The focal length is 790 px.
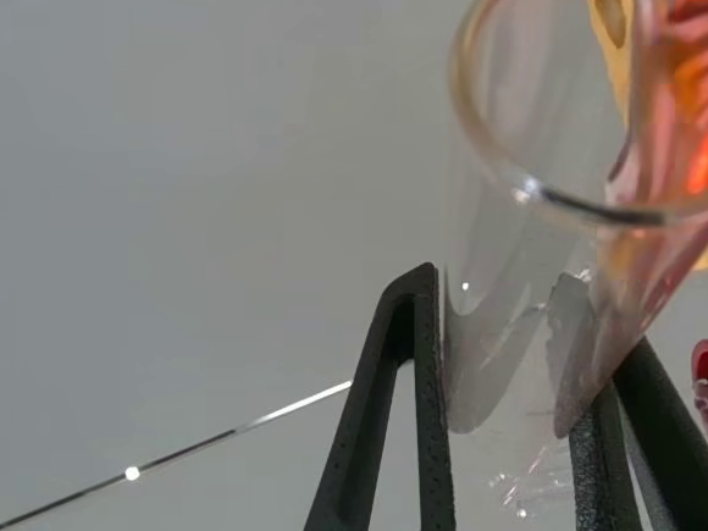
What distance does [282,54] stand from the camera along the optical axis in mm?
419

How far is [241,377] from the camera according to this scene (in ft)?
1.383

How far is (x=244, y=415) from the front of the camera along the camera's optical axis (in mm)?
421

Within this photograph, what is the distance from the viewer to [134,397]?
0.429 meters

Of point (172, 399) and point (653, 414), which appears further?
point (172, 399)

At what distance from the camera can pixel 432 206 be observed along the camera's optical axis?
16.06 inches

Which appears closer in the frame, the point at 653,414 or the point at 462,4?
the point at 653,414

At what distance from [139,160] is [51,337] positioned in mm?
106

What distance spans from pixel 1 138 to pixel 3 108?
0.016 m

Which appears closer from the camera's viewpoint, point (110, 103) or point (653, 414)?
point (653, 414)

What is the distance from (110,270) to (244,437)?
113 mm

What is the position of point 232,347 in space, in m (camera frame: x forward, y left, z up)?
(0.422, 0.063, -0.044)

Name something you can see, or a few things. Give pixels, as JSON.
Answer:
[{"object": "tube", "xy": [623, 97]}]

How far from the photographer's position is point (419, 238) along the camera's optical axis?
1.340 ft

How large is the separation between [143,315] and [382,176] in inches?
5.76

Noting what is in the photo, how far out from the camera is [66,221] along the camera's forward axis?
1.423ft

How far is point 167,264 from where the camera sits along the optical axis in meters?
0.427

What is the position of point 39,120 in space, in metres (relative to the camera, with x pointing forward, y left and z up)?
(0.435, 0.162, 0.075)
